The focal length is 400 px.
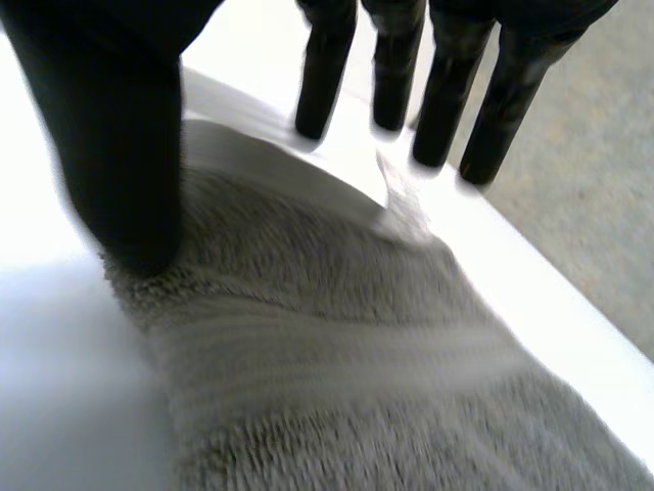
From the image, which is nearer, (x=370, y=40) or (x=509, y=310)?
(x=509, y=310)

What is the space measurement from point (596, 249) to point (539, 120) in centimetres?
22.9

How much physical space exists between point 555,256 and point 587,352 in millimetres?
232

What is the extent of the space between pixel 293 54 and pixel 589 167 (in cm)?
47.6

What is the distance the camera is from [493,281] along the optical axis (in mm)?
405

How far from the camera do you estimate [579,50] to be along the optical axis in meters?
0.617

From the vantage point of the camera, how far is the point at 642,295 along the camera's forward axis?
1.682 feet

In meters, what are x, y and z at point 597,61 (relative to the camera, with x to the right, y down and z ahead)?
(0.409, -0.269, 0.595)

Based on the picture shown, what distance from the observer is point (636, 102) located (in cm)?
55.0

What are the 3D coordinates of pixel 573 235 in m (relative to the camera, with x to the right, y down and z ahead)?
(0.366, -0.009, 0.585)

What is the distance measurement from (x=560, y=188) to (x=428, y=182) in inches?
8.61

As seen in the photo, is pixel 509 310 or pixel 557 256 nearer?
pixel 509 310

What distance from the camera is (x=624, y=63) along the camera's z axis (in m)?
0.568

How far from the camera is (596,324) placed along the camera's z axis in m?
0.488

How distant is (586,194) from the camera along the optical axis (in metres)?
0.580

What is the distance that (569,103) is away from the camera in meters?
0.617

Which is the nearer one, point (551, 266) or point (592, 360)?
point (592, 360)
